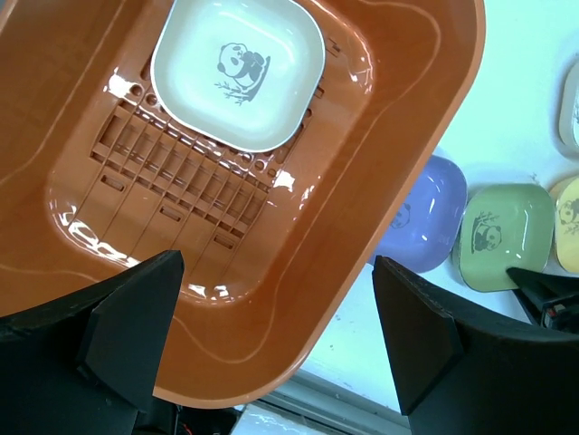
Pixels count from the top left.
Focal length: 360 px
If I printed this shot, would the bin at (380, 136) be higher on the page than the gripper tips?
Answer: yes
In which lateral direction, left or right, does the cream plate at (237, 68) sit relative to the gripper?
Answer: left
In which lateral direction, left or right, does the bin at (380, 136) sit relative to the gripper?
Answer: right
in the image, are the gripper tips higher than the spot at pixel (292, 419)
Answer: yes
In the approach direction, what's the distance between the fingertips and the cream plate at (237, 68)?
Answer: about 25.2 centimetres
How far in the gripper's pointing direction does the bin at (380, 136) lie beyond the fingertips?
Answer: about 19.4 centimetres
